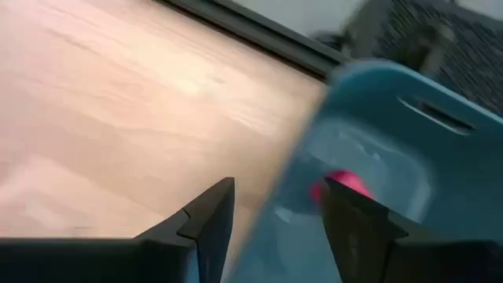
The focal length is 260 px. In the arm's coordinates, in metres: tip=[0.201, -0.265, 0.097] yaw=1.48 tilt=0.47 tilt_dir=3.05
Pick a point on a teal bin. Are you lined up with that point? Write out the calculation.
Teal bin: pixel (397, 130)
Where the gripper would land: (265, 178)
Error right in the image ~ 0.100 m
Error up in the image ~ 0.037 m
Image right, in the arm's axes = (cos(yaw), sin(yaw)) = (cos(1.48), sin(1.48)) = (0.091, 0.996)
Image up, in the arm's axes = (-sin(yaw), cos(yaw)) = (-0.996, 0.091)
Move = error right * image right + error up * image up = 0.100 * (0.091, 0.996) + 0.037 * (-0.996, 0.091) = (-0.028, 0.103) m
Target = tip + move = (0.201, -0.265) + (-0.028, 0.103) = (0.173, -0.162) m
Distance to move = sqrt((-0.028)**2 + 0.103**2) = 0.107 m
Lined up (within 0.02 m)? 0.107 >= 0.02, so no
